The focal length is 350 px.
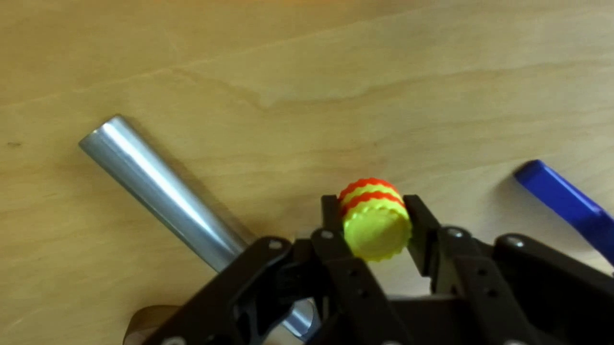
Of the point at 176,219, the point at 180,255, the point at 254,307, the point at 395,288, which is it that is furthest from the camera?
the point at 395,288

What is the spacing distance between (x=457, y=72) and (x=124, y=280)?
230 mm

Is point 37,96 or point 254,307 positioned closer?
point 254,307

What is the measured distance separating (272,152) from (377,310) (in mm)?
112

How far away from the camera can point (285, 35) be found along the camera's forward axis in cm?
14.7

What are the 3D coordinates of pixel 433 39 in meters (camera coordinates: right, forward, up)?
(0.053, 0.151, 0.058)

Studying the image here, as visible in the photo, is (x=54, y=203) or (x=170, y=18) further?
(x=54, y=203)

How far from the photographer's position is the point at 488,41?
0.152 metres

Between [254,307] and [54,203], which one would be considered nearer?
[254,307]

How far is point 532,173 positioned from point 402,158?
0.229ft

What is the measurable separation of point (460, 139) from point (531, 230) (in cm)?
9.1

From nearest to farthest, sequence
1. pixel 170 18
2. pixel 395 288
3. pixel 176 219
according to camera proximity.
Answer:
pixel 170 18
pixel 176 219
pixel 395 288

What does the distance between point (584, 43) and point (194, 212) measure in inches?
7.61

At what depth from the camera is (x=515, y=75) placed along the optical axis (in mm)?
162

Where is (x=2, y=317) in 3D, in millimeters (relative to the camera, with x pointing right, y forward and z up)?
(-210, 240, -98)

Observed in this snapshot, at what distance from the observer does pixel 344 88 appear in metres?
0.162

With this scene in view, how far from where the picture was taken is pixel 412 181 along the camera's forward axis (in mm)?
194

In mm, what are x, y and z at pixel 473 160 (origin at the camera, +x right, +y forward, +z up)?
(87, 188, 8)

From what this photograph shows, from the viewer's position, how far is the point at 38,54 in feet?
0.481

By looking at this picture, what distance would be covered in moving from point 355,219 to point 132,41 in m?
0.119

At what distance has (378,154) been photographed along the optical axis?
183mm

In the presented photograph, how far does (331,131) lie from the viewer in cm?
17.4

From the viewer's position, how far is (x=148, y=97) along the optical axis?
0.160 meters
